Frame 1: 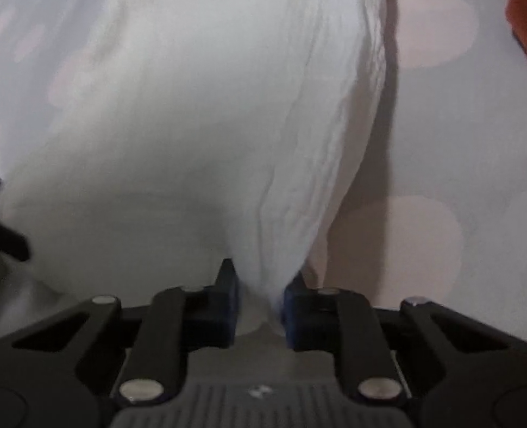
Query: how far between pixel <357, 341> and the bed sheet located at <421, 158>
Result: 5.6 inches
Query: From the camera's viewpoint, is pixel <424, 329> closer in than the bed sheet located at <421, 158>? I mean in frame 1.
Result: yep
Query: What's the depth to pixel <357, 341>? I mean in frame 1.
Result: 2.9 inches
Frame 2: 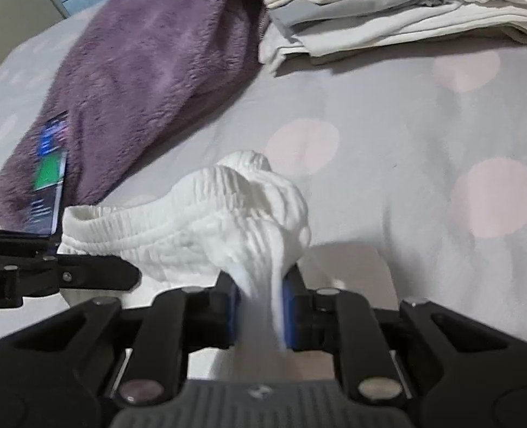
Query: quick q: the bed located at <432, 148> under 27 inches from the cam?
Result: yep
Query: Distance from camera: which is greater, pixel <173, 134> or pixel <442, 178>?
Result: pixel <173, 134>
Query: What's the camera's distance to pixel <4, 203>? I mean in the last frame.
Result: 17.5 inches
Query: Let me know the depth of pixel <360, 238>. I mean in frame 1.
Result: 7.5 inches
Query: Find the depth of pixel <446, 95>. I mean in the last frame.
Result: 13.1 inches
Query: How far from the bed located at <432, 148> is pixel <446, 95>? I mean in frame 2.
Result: 2.5 inches
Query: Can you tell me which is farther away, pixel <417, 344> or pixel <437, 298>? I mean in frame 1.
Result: pixel <437, 298>
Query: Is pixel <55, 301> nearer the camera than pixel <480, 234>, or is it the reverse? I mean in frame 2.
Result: pixel <480, 234>
